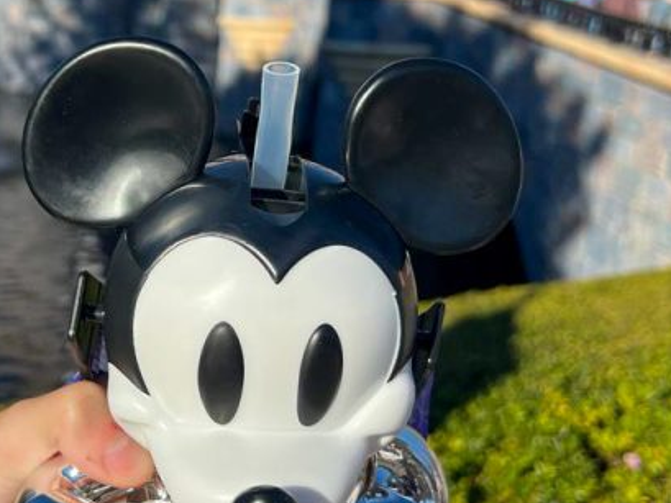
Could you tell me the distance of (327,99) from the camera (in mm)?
16911

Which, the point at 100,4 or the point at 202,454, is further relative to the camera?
the point at 100,4

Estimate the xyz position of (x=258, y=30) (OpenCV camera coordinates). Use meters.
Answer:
(-1.20, -3.45, 18.05)

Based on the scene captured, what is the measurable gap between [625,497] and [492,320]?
2.16m

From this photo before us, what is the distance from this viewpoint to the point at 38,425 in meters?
1.85

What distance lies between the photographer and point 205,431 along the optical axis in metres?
1.70

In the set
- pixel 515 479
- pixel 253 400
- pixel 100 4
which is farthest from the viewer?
pixel 100 4

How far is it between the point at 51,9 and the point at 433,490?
63.3 feet

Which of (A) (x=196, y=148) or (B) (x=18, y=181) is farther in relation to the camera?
(B) (x=18, y=181)

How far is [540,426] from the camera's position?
4331mm

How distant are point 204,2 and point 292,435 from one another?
57.4 ft

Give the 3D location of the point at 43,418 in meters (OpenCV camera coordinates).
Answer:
(-0.47, 0.27, 1.85)

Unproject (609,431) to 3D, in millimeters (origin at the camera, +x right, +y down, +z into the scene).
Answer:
(977, 647, 4300)

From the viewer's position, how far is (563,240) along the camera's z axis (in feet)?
39.2

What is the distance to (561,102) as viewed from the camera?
11.9 metres

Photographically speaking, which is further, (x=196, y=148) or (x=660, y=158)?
(x=660, y=158)

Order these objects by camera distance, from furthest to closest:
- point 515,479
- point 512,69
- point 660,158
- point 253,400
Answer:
point 512,69 → point 660,158 → point 515,479 → point 253,400

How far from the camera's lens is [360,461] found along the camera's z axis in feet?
5.91

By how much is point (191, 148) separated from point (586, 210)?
9.91 m

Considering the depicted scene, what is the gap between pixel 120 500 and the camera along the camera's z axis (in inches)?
73.9

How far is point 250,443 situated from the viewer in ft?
5.54

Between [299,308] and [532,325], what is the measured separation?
4251 millimetres

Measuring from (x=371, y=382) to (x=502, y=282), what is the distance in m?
12.9
